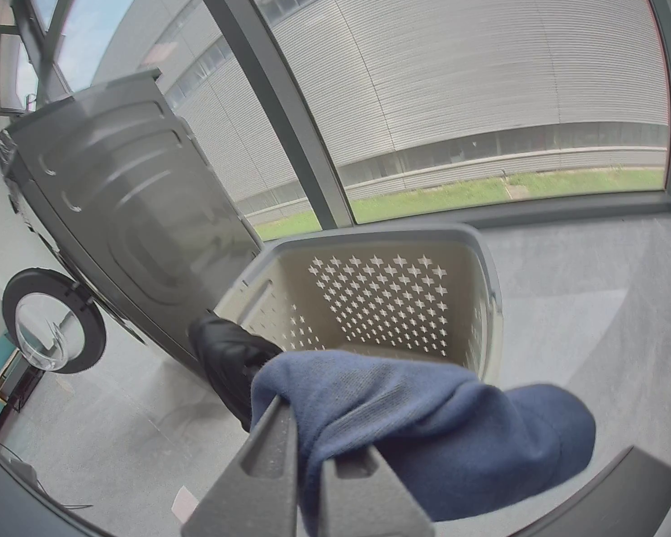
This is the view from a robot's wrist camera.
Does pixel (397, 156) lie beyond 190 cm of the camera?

nope

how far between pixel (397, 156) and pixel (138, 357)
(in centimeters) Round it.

153 cm

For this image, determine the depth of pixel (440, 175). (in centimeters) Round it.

79 cm

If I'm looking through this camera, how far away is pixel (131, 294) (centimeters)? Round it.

34 cm

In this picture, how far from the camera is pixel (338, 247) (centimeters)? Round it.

41 cm

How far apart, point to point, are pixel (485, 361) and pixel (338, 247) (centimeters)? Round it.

29 cm

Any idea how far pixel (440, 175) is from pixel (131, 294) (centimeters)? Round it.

97 cm

